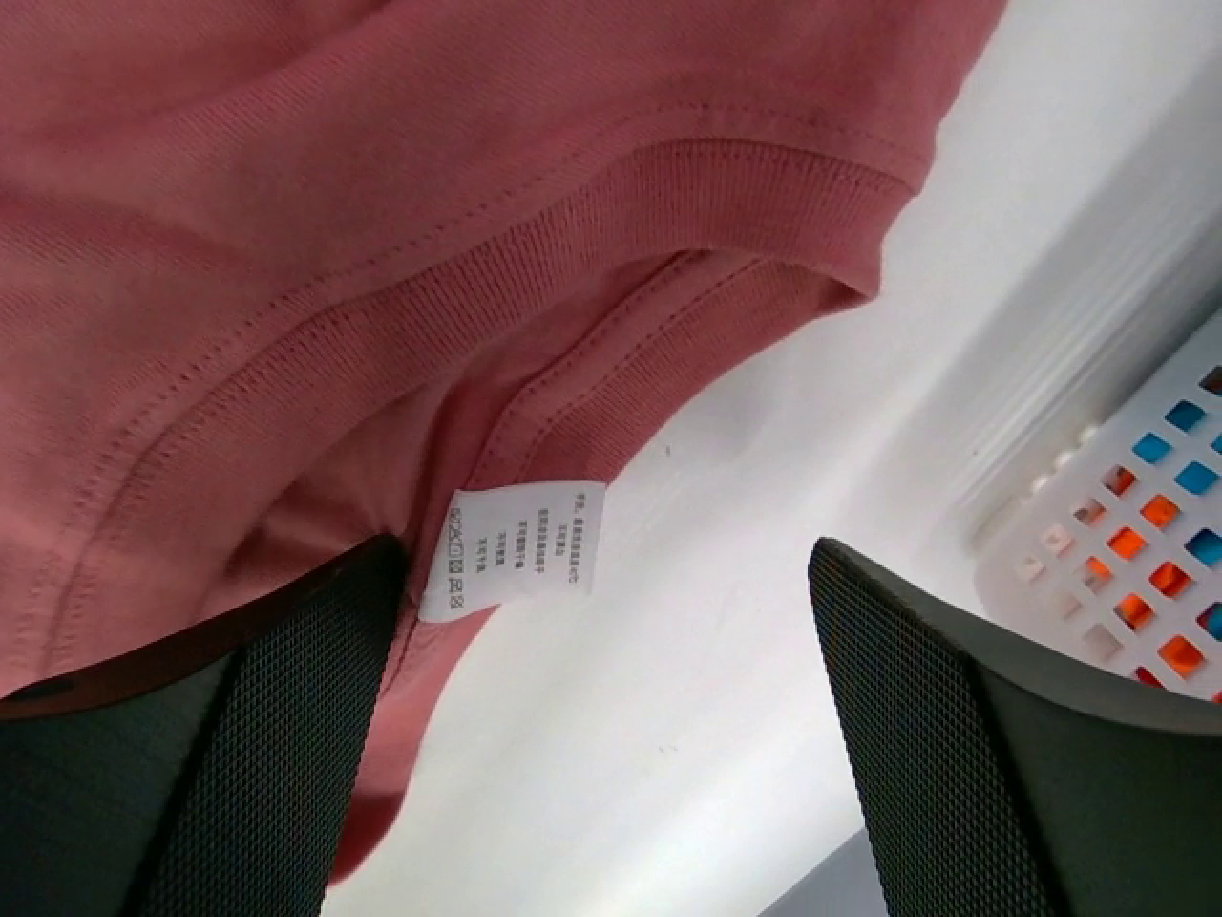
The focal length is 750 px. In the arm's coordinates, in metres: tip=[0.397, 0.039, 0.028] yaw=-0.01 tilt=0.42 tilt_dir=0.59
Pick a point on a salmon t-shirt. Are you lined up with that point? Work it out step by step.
Salmon t-shirt: at (350, 262)
Going straight down, the gripper lands at: (599, 547)
Error right in the image ≈ -0.036 m
Error up in the image ≈ 0.063 m
Image right, in the arm's axes = (cos(yaw), sin(yaw)) = (cos(-0.01), sin(-0.01)) = (1.000, -0.010)
Image up, in the arm's axes = (-sin(yaw), cos(yaw)) = (0.010, 1.000)
Move = error right · image right + error up · image up = -0.036 · (1.000, -0.010) + 0.063 · (0.010, 1.000) = (-0.035, 0.063) m
Target = tip + move = (0.397, 0.039) + (-0.035, 0.063) = (0.362, 0.102) m
Length of the move = √((-0.035)² + 0.063²) = 0.072 m
Lined up (within 0.02 m)? 0.072 ≥ 0.02, so no
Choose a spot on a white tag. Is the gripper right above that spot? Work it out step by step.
White tag: at (516, 543)
Going straight down, the gripper lands at: (599, 547)
Error right in the image ≈ -0.017 m
Error up in the image ≈ 0.007 m
Image right, in the arm's axes = (cos(yaw), sin(yaw)) = (cos(-0.01), sin(-0.01)) = (1.000, -0.010)
Image up, in the arm's axes = (-sin(yaw), cos(yaw)) = (0.010, 1.000)
Move = error right · image right + error up · image up = -0.017 · (1.000, -0.010) + 0.007 · (0.010, 1.000) = (-0.017, 0.007) m
Target = tip + move = (0.397, 0.039) + (-0.017, 0.007) = (0.380, 0.046) m
Length of the move = √((-0.017)² + 0.007²) = 0.018 m
Lined up (within 0.02 m)? 0.018 < 0.02, so yes
